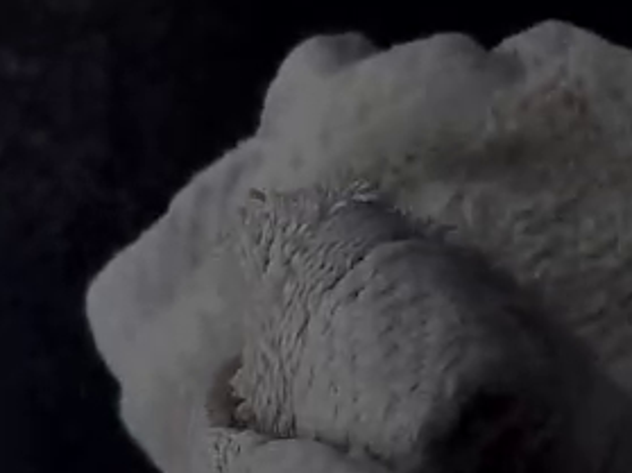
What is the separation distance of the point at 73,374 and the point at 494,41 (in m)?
0.11

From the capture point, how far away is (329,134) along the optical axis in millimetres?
170

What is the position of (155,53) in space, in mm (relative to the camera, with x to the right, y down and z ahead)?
(-35, -40, 269)

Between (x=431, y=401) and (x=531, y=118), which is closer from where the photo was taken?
(x=431, y=401)

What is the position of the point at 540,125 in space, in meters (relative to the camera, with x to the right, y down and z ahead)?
(0.030, -0.015, 0.165)

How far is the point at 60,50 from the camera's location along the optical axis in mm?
290

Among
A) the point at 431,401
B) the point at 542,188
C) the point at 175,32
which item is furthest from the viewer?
the point at 175,32

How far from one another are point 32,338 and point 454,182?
0.13 meters

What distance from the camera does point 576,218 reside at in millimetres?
160

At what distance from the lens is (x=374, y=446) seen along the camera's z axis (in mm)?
131

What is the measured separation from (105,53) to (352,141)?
12.6cm

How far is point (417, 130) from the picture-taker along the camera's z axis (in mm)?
166

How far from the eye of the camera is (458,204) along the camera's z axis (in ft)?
0.53

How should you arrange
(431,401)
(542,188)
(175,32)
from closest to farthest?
(431,401) → (542,188) → (175,32)

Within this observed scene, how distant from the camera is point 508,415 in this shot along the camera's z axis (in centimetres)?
13.2

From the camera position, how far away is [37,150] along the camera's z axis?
0.28 meters

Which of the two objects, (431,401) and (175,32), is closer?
(431,401)

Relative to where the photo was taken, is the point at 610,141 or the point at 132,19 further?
the point at 132,19

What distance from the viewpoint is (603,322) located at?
0.15 m

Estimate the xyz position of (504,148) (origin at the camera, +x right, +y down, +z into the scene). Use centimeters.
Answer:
(2.5, -1.2, 16.4)

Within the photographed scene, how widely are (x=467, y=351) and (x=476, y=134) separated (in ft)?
0.14
